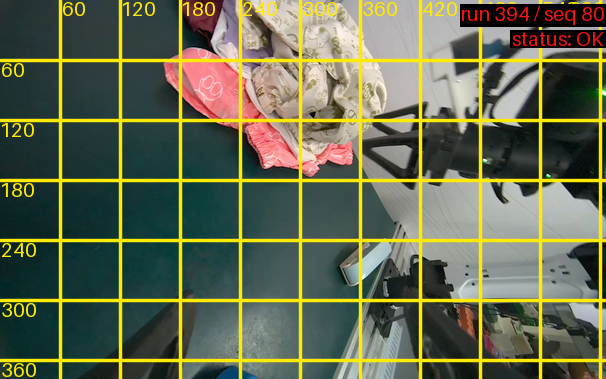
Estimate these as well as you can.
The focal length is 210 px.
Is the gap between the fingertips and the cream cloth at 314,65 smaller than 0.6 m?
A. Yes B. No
A
